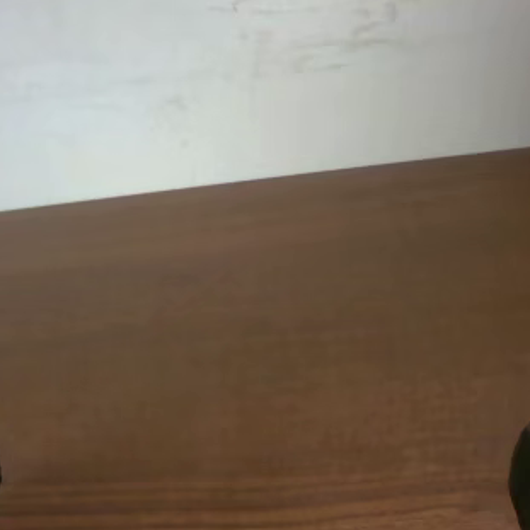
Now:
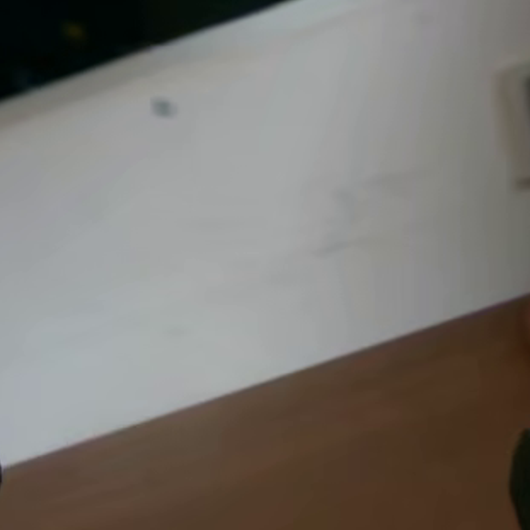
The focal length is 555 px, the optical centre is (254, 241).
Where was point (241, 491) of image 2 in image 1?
[219, 260]
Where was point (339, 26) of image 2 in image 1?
out of view
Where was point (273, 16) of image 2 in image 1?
out of view
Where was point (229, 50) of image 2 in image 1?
out of view
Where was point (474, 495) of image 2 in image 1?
[456, 293]
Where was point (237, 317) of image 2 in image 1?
[248, 103]
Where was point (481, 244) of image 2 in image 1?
[525, 76]
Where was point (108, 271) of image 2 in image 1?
[118, 20]
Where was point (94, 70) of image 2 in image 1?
out of view
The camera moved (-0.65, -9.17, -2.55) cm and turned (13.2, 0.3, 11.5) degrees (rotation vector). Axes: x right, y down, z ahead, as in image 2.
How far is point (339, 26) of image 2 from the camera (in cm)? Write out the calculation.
Same point in image 1: out of view, so can't triangulate
Depth ≈ 54.1 cm
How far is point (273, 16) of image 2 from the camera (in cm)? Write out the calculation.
Same point in image 1: out of view, so can't triangulate
Depth ≈ 53.6 cm
